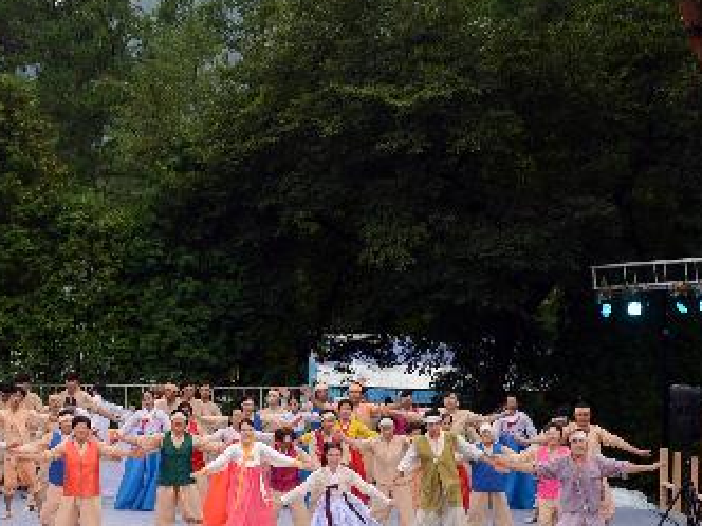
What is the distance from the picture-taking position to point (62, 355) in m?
32.3

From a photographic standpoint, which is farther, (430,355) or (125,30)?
(125,30)

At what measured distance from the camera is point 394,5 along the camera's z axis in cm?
3081

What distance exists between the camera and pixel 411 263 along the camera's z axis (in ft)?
96.5

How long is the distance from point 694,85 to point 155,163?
1098 centimetres

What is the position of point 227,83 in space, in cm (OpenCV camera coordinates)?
(-225, -327, 3354)

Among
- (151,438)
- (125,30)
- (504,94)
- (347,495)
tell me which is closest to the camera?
(347,495)

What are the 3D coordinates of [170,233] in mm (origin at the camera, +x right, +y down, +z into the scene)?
(-3213, -528, 32781)

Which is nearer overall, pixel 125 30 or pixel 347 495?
pixel 347 495

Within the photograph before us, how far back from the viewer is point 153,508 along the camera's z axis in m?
23.1

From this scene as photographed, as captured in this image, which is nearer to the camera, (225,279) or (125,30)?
(225,279)

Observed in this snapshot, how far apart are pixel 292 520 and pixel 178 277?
13.1 metres

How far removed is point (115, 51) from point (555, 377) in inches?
972

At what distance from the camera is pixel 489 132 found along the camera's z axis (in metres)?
29.6

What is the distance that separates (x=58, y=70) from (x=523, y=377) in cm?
2348

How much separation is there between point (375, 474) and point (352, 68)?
12.1 m

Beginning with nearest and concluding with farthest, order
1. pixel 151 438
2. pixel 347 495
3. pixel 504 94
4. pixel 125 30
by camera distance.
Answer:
pixel 347 495
pixel 151 438
pixel 504 94
pixel 125 30

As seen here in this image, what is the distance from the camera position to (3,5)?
51524mm

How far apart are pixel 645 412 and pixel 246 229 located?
7372 mm

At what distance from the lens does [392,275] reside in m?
30.6

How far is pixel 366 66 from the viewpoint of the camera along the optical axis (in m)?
30.6

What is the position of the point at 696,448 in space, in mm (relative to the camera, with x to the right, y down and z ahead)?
(5028, 2724, 27712)

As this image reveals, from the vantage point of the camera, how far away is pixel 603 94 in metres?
30.8
